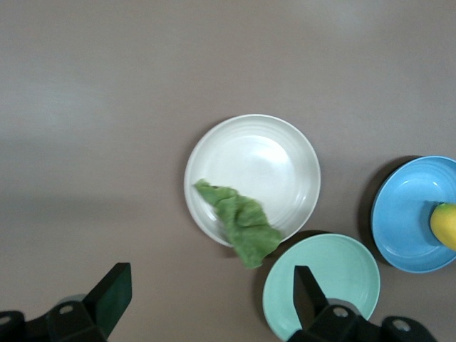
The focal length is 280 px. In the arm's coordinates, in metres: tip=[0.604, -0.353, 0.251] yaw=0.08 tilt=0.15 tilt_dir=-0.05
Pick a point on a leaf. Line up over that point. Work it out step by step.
Leaf: at (240, 221)
Spot straight below the gripper: (198, 199)
Gap right in the picture ≈ 0.060 m
Gap up in the picture ≈ -0.035 m
Picture right, in the arm's axes = (cos(yaw), sin(yaw)) = (cos(0.08), sin(0.08)) = (0.997, 0.080)
Picture up, in the arm's axes = (-sin(yaw), cos(yaw)) = (-0.080, 0.997)
Move = gap right × picture right + gap up × picture up = 0.060 × (0.997, 0.080) + (-0.035) × (-0.080, 0.997) = (0.063, -0.030) m
Target = tip + move = (0.604, -0.353) + (0.063, -0.030) = (0.667, -0.383) m
Distance to move = √(0.063² + (-0.030)²) = 0.070 m
Lined up already (within 0.02 m)? 0.070 ≥ 0.02, so no
